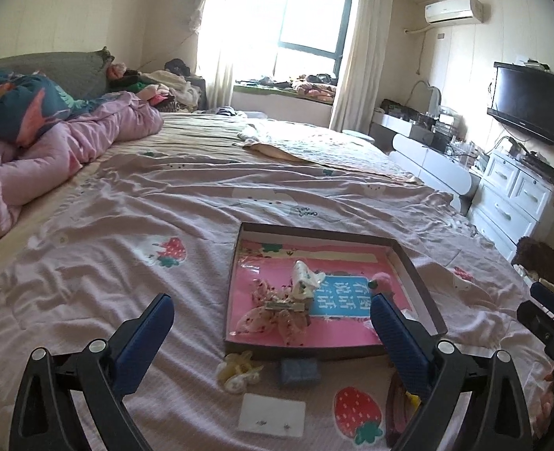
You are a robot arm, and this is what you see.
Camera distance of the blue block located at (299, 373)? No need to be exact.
~0.21 m
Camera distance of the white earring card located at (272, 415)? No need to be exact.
~0.18 m
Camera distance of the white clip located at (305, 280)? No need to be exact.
~0.29 m
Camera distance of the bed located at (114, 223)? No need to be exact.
~0.38 m
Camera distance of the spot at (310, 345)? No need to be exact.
~0.26 m
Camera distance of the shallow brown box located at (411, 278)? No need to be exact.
~0.37 m
